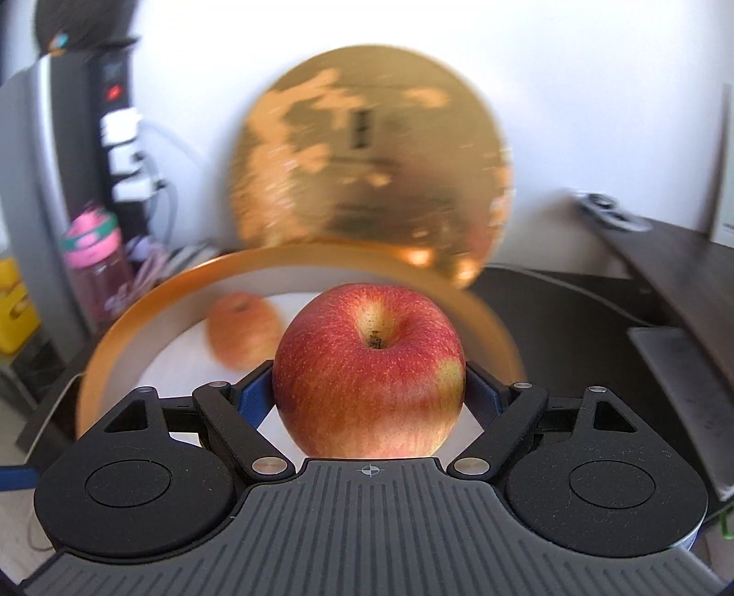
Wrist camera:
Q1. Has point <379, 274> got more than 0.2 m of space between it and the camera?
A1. Yes.

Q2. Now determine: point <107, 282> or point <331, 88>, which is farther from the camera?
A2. Point <331, 88>.

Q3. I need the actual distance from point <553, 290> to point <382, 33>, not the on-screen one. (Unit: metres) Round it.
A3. ~0.46 m.

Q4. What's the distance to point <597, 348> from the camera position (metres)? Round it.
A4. ~0.38 m.

